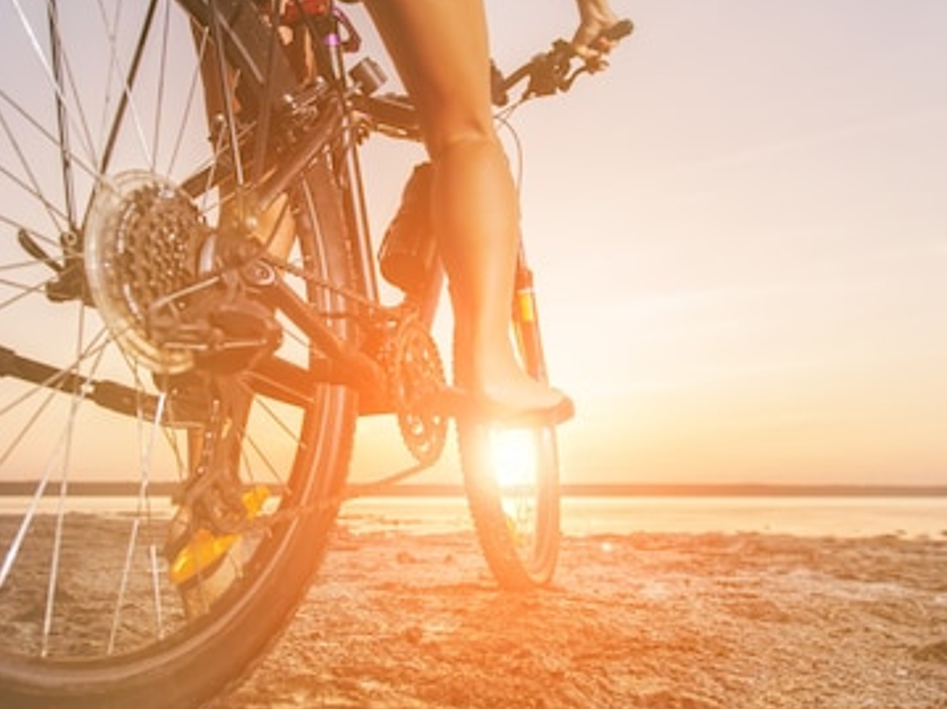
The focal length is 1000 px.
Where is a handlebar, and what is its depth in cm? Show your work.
Location: (552, 69)
Opposite edges: (494, 96), (631, 30)
Apparent size = √((631 - 494)² + (96 - 30)²) = 152 px
Physical size ≈ 23.0 cm
Depth = focal length · physical size / apparent size = 1000 · 23.0 / 152 = 151.3 cm
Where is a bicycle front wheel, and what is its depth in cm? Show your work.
Location: (515, 473)
Opposite edges: (515, 586), (520, 256)
Apparent size = √((520 - 515)² + (586 - 256)²) = 330 px
Physical size ≈ 61.0 cm
Depth = focal length · physical size / apparent size = 1000 · 61.0 / 330 = 184.8 cm
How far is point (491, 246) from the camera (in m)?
1.129
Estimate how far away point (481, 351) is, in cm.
111.4
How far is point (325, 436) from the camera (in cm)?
114.9
